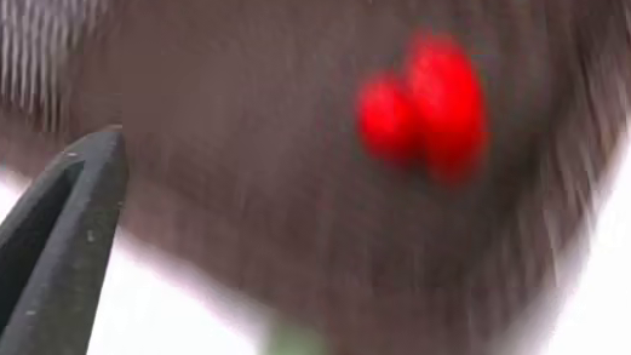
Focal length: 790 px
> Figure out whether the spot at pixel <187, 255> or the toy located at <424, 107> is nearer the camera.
The spot at pixel <187, 255>.
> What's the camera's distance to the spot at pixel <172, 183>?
About 36.4 centimetres.
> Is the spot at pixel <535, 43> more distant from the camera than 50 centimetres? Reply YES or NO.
NO.
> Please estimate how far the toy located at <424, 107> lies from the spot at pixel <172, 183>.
About 12.3 centimetres.
